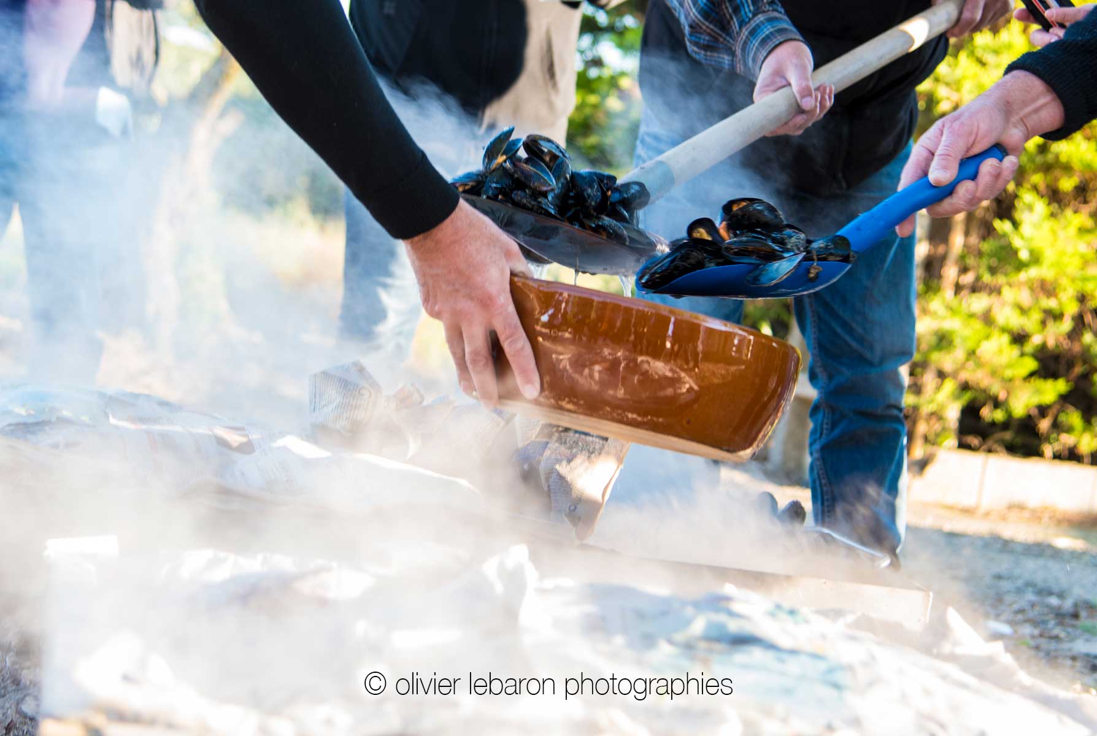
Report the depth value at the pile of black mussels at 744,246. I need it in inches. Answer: Roughly 40.4 inches.
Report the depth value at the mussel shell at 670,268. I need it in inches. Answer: Roughly 39.7 inches.
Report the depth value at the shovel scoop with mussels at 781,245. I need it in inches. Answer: Roughly 40.9 inches.
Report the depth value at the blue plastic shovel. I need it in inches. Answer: Roughly 42.4 inches.
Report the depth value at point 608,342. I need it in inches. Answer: Roughly 35.5 inches.
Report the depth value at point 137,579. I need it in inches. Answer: Roughly 35.4 inches.
